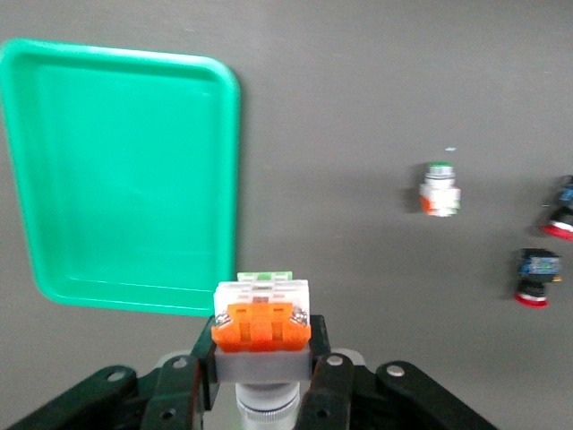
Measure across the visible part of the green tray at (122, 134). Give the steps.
Physical size ≈ 32.9 cm
Edge pixels: (111, 307), (120, 49)
Size in the image = sqrt((120 - 111)^2 + (307 - 49)^2) = 258 px
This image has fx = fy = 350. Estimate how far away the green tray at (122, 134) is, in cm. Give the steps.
Depth = focal length * physical size / size in the image = 350 * 32.9 / 258 = 44.6 cm
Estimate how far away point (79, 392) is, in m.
0.10
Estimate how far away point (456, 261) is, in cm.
47.8
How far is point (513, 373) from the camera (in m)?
0.54
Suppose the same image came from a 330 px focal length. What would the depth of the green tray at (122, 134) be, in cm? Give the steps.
Depth = focal length * physical size / size in the image = 330 * 32.9 / 258 = 42.1 cm
